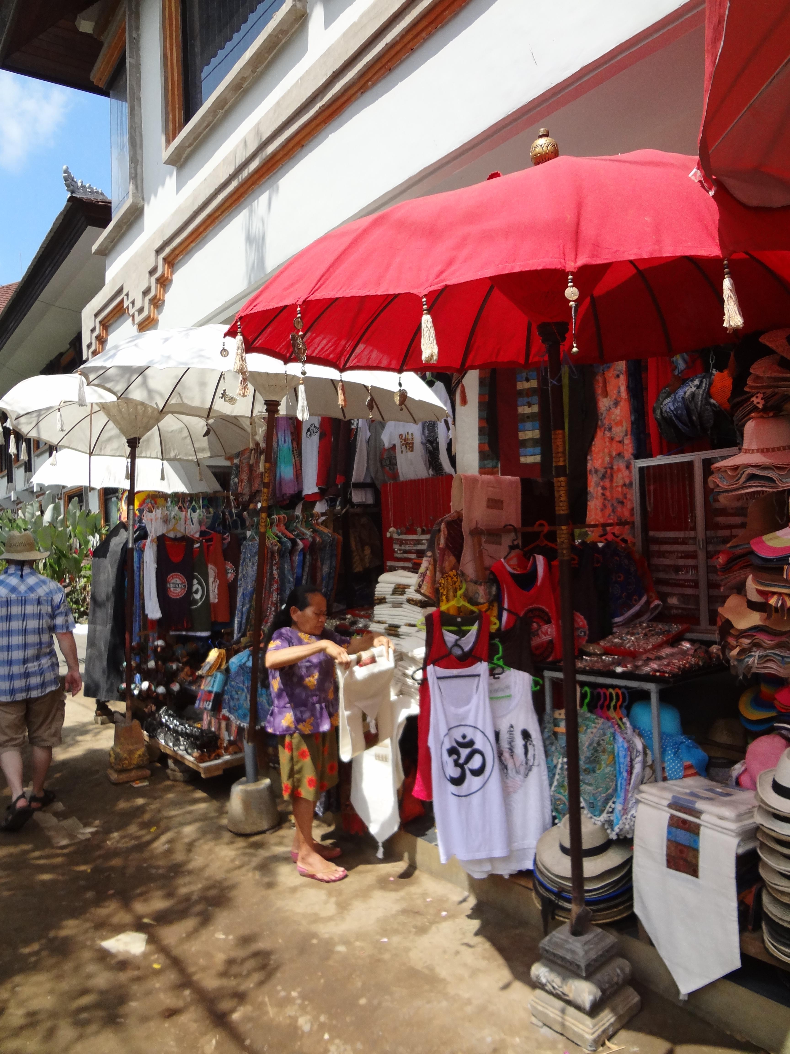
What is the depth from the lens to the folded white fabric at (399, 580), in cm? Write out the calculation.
Edges: (377, 585), (417, 576)
Real span across the view ≈ 30.5 cm
Span in pixels = √((417 - 377)² + (585 - 576)²) = 41 px
Focal length ≈ 710 px
Distance = focal length · real span / span in pixels = 710 · 30.5 / 41 = 528.2 cm
